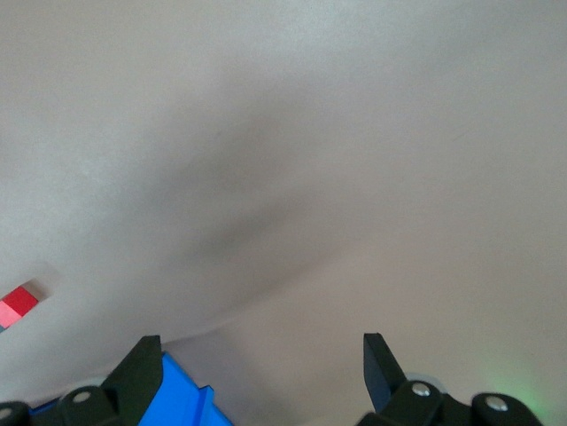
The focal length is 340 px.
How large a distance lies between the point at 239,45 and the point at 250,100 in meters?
0.06

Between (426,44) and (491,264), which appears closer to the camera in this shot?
(426,44)

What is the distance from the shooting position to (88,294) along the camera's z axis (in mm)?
500

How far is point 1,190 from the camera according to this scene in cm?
43.2

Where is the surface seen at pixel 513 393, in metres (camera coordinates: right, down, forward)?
(0.400, 0.314, 0.596)

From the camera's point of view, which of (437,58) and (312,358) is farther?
(312,358)

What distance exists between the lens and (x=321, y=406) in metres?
0.61

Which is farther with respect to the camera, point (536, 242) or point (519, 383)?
point (519, 383)

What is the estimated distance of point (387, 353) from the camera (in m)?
0.13

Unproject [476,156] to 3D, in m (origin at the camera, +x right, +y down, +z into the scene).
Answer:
(0.236, -0.071, 0.421)

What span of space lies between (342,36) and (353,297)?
0.35 meters

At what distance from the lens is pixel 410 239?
0.47 metres

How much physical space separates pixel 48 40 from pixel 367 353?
43.6 cm

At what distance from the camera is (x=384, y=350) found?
13.0 cm

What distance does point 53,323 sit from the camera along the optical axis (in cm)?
52.2

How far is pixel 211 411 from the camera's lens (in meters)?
0.58

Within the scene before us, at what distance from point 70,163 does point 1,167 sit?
0.09 metres

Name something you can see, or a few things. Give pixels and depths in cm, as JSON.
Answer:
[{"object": "red cube", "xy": [20, 304], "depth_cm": 47.8}, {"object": "empty blue bin", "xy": [182, 399], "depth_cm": 52.4}]
